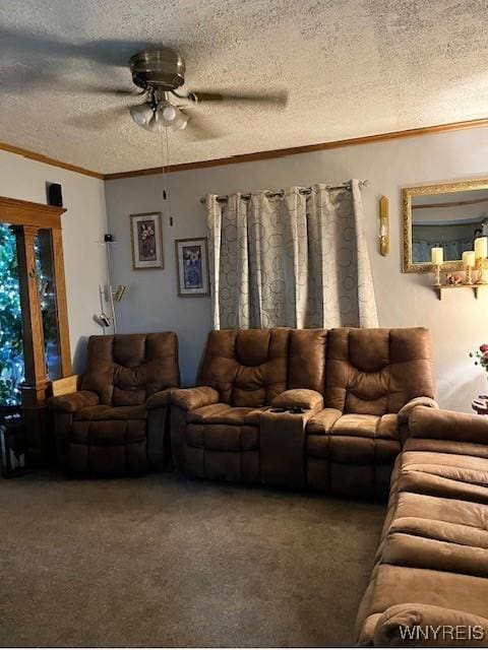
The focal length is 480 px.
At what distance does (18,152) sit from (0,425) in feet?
6.96

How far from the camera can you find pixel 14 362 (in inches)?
159

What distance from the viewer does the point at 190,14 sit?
1.91 meters

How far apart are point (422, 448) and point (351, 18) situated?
2026mm

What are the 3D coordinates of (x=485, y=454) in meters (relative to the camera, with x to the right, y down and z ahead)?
(1.17, 0.63, 2.31)

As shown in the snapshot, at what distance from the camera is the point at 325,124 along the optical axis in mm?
3352

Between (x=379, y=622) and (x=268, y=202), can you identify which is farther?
(x=268, y=202)

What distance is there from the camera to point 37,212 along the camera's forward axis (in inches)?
149

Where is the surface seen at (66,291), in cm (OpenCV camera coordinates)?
(-156, -29, 417)

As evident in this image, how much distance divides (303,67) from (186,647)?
2.65 m

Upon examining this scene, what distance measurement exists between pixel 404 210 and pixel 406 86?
3.72ft

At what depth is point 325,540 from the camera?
2.49 m

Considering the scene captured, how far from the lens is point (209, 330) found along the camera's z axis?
439 cm

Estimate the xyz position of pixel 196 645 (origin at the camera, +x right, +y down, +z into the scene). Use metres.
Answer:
(-0.18, 1.20, 1.78)

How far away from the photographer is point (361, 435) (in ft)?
9.58

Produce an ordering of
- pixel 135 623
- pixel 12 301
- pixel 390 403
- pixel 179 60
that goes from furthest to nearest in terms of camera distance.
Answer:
pixel 12 301, pixel 390 403, pixel 179 60, pixel 135 623

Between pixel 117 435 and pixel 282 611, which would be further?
pixel 117 435

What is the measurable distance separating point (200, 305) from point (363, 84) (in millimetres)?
2367

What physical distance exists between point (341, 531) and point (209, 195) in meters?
2.87

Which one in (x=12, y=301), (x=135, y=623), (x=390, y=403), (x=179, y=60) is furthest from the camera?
(x=12, y=301)

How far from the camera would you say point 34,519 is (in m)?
2.87

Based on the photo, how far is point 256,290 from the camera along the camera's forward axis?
4062mm

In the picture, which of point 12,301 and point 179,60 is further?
point 12,301
